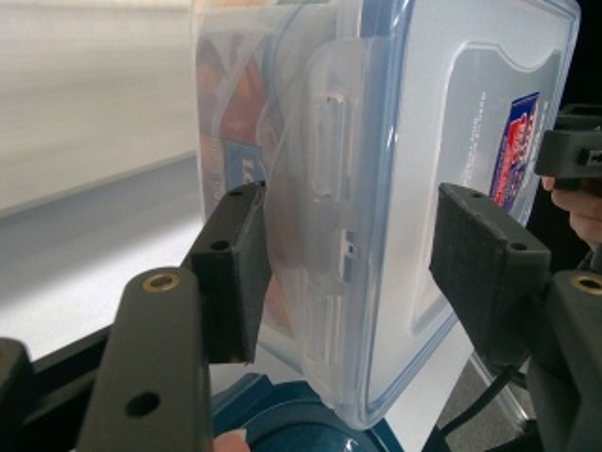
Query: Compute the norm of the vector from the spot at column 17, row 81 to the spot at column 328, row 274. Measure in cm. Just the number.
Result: 24
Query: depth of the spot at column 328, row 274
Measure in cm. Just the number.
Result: 11
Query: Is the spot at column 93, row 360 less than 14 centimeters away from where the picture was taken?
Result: Yes
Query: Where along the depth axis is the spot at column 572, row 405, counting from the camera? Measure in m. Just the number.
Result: 0.06
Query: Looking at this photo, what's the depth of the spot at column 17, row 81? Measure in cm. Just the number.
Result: 25
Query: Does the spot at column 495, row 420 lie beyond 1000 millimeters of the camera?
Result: Yes
